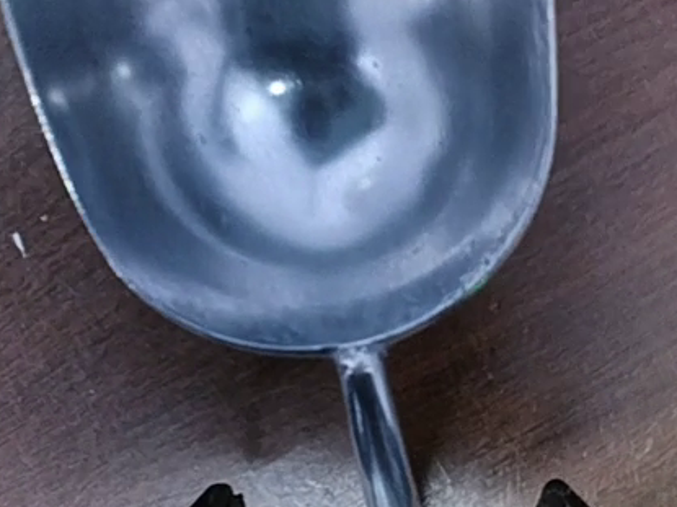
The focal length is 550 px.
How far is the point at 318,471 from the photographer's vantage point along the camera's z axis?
0.353 ft

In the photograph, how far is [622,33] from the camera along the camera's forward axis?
0.295ft

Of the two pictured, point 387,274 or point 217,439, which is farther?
point 217,439

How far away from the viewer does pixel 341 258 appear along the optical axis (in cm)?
7.0

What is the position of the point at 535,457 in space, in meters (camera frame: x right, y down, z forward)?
(0.040, 0.043, 0.105)

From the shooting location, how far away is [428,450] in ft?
0.346

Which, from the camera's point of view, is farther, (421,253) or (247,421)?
(247,421)

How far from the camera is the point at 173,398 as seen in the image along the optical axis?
0.106 m

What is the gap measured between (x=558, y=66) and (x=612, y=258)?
0.038m

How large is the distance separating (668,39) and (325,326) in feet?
0.282

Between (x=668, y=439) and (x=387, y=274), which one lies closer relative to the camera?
(x=387, y=274)

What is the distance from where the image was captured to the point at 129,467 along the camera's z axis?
0.110m

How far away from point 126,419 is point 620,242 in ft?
0.348

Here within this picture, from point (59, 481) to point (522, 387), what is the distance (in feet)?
0.347

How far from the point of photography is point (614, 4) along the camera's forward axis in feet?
0.292

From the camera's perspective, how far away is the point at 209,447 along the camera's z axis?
108mm

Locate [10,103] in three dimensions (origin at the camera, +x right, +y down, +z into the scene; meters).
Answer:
(-0.068, -0.030, 0.098)

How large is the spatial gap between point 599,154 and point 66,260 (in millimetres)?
106

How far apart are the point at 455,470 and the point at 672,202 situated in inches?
2.74

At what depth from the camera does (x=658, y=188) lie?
0.095 m

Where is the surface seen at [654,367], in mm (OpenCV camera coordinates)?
(65, 25, 101)
